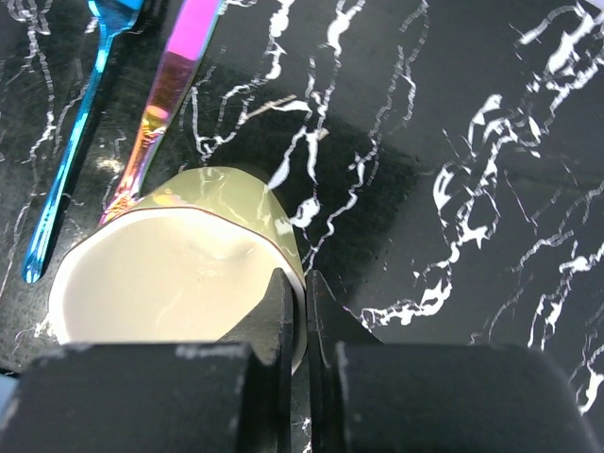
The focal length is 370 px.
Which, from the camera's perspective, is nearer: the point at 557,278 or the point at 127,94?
the point at 127,94

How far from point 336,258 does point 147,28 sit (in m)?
0.174

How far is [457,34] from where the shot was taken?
219 mm

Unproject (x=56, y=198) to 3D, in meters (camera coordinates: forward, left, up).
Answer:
(0.218, 0.149, 0.019)

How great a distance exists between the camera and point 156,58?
0.209m

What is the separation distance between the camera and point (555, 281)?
25.7cm

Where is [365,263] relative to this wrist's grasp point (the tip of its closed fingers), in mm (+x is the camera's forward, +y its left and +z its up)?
(94, -41, -2)

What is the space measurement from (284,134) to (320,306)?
14.4 cm

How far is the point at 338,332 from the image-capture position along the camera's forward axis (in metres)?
0.085

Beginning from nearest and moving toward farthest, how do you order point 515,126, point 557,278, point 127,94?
point 127,94, point 515,126, point 557,278

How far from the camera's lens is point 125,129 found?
0.706ft

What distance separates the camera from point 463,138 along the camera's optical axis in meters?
0.232

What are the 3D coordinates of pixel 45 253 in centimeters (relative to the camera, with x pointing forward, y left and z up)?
(22.5, 16.0, -1.4)

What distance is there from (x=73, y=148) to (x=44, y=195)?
0.035 metres

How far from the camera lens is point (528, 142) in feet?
0.773

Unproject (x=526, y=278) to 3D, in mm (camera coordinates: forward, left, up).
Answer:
(255, -154, -34)

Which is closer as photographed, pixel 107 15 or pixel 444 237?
pixel 107 15

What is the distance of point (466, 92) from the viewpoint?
0.226 meters

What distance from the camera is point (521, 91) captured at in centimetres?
22.9

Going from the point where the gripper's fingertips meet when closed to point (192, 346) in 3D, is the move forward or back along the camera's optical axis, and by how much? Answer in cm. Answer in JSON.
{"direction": "back", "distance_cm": 11.3}

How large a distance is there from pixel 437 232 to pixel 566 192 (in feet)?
0.301

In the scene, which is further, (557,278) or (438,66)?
(557,278)

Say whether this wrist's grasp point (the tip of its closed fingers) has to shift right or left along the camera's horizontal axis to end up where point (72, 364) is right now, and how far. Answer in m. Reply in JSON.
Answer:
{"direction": "left", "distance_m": 0.019}

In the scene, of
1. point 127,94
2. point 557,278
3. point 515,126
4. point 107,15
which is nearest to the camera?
point 107,15

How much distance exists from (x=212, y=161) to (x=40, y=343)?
16.5 cm

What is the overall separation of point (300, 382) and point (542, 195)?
207mm

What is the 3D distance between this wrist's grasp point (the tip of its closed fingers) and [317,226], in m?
0.090
